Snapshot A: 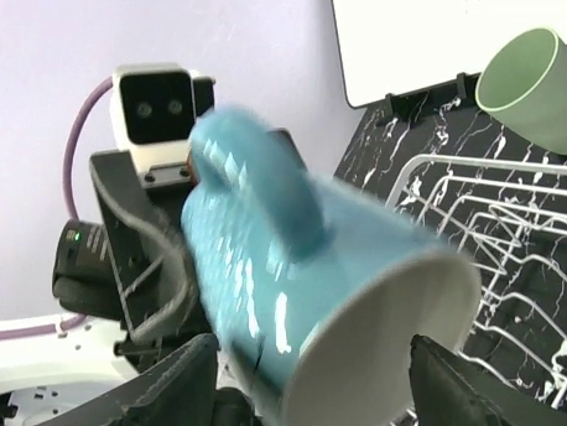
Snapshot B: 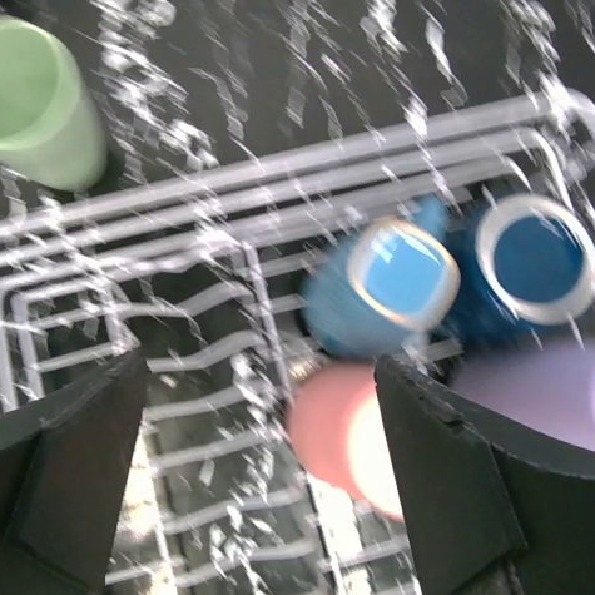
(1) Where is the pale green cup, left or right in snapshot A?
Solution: right
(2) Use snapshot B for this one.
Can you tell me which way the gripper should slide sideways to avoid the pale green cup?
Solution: right
